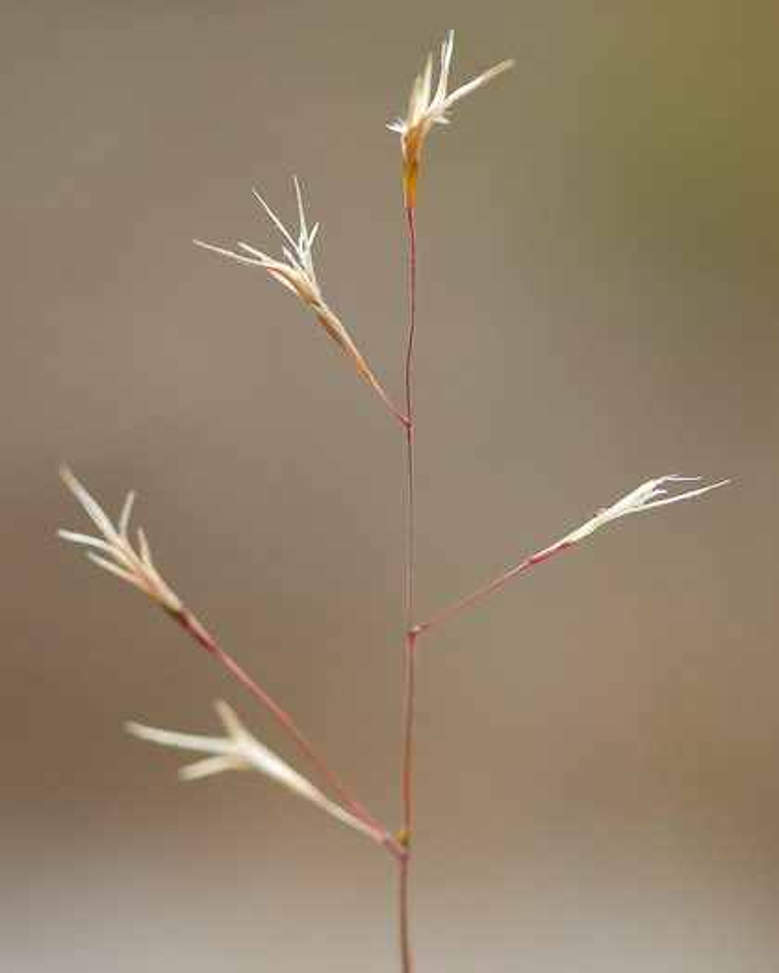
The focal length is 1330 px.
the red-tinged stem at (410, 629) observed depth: 5.0 cm
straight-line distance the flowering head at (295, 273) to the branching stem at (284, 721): 1.6 cm
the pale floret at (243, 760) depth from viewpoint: 4.3 cm
